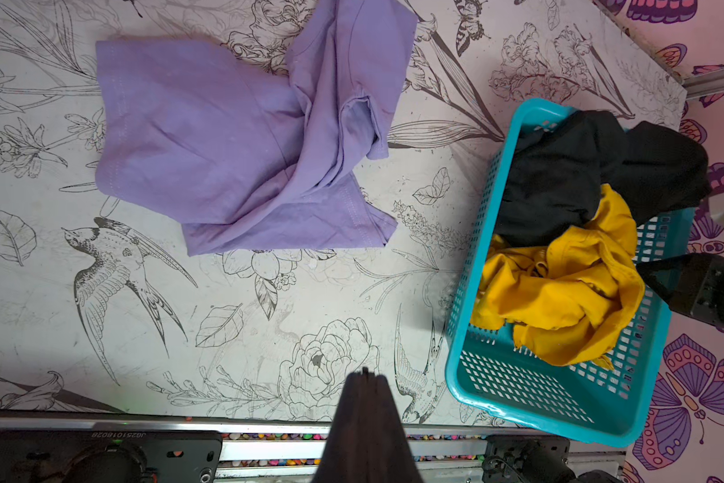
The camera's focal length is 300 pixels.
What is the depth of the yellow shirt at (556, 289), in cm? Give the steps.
Physical span ≈ 22.9 cm
Edge pixels: (530, 349), (605, 184)
Span in the image = √((605 − 530)² + (349 − 184)²) = 181 px
Distance = focal length × physical span / span in the image = 300 × 22.9 / 181 = 38.0 cm
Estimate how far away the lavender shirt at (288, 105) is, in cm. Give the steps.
Physical span ≈ 29.9 cm
Edge pixels: (106, 114), (397, 100)
Span in the image = √((397 − 106)² + (114 − 100)²) = 291 px
Distance = focal length × physical span / span in the image = 300 × 29.9 / 291 = 30.8 cm
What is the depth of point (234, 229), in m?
0.29
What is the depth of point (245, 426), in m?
0.35
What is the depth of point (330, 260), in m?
0.38
